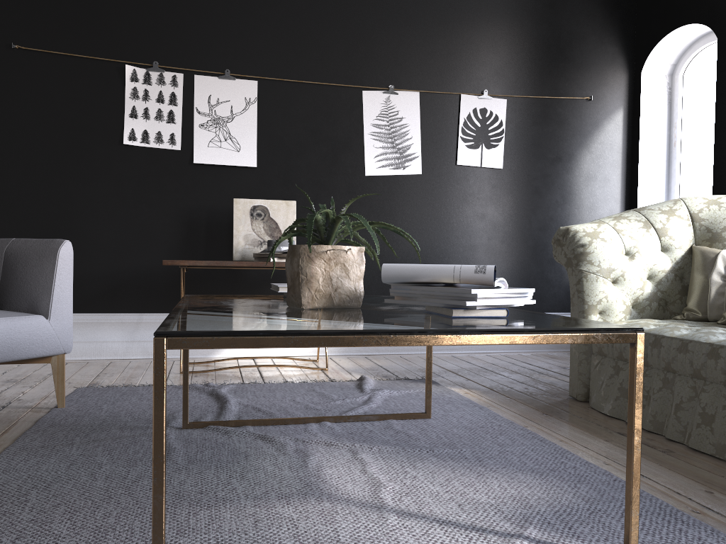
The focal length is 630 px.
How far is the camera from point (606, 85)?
5.39m

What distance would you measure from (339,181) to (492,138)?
1331mm

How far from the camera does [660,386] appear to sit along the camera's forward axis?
8.90 feet

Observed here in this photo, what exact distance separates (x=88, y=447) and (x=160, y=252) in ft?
7.98

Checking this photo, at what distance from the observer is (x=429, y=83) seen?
501cm

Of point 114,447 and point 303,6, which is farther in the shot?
point 303,6

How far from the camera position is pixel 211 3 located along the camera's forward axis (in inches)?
181

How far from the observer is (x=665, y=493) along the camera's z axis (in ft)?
6.48

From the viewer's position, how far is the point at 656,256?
3.39m

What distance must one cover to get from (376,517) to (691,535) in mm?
827

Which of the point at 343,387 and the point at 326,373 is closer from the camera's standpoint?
the point at 343,387

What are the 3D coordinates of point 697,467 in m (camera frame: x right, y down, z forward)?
(1.19, 0.66, 2.24)

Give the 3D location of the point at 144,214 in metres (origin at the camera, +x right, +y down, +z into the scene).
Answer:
(-1.57, -0.51, 4.54)

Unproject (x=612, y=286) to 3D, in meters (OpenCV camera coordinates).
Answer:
(1.32, 0.01, 3.32)

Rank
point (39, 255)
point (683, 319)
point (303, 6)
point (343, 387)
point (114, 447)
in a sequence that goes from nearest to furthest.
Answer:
1. point (114, 447)
2. point (39, 255)
3. point (683, 319)
4. point (343, 387)
5. point (303, 6)

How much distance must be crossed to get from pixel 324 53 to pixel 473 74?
4.02ft

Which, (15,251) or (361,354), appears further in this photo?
(361,354)

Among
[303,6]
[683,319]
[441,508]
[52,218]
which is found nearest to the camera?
[441,508]

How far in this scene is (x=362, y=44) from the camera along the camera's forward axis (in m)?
4.87

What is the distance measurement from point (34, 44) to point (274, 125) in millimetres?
1705

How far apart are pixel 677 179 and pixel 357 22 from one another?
118 inches

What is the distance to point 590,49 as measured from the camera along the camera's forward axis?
534 cm

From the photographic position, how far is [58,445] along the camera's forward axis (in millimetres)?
2357
